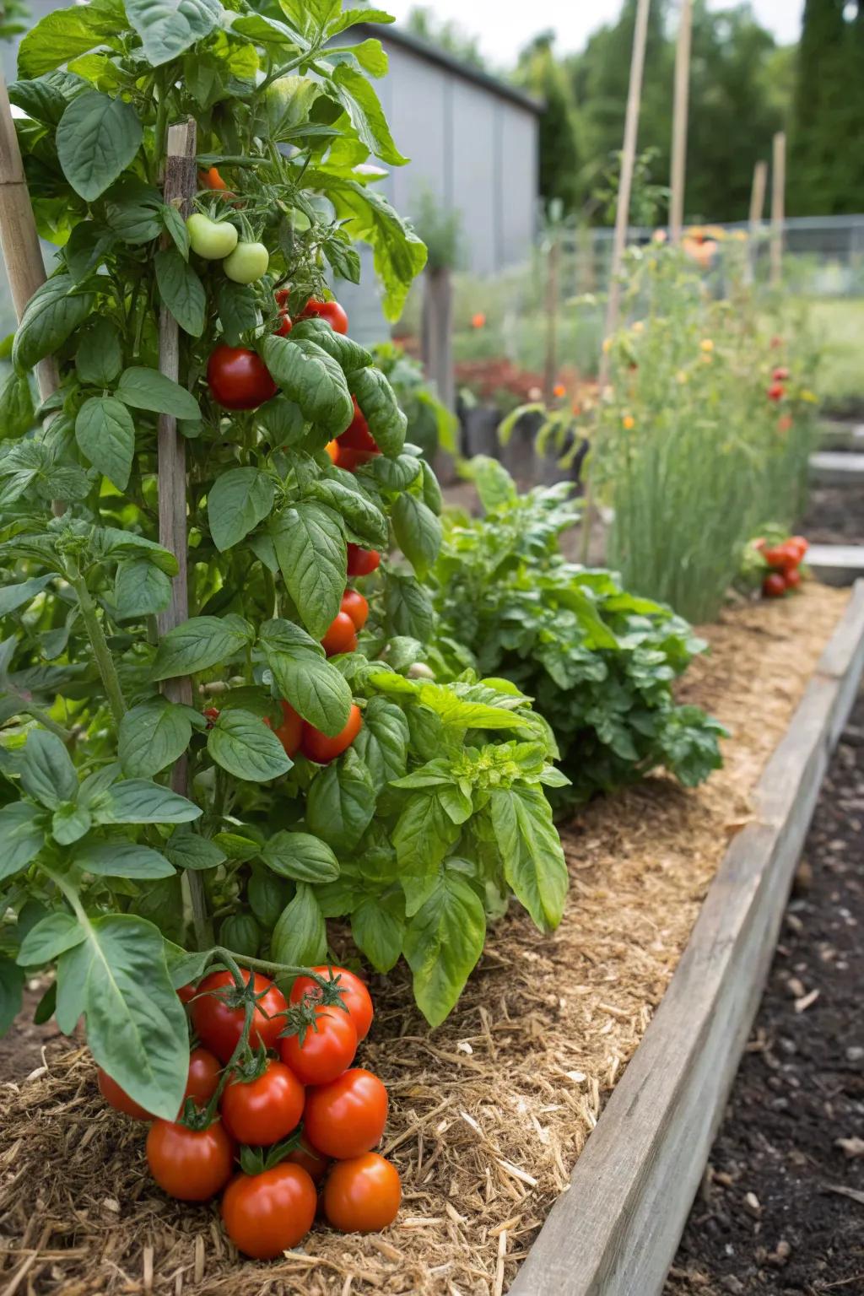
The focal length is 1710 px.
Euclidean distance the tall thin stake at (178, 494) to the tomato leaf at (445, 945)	14.4 inches
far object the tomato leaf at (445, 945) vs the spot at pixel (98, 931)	The tomato leaf at (445, 945)
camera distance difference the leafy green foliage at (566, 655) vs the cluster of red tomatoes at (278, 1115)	21.8 inches
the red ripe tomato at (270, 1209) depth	41.5 inches
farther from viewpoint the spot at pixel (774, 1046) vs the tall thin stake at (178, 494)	The spot at pixel (774, 1046)
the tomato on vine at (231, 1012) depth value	43.8 inches
